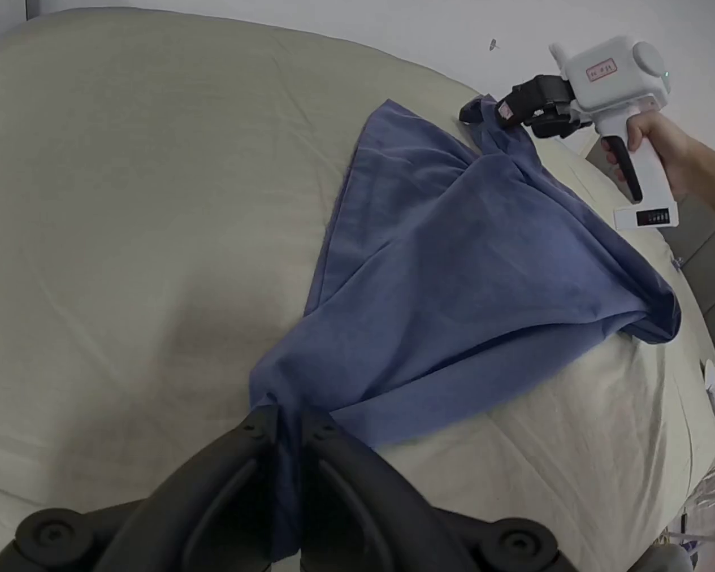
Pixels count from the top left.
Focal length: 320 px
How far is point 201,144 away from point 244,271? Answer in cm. 12.1 centimetres
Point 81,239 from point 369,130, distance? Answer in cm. 27.2 centimetres
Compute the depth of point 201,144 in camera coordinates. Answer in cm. 20.2 centimetres
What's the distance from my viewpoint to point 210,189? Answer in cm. 18.0 centimetres
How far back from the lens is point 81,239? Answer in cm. 12.4 centimetres
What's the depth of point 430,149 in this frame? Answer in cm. 30.2 centimetres
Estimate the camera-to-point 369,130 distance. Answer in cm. 30.0 centimetres
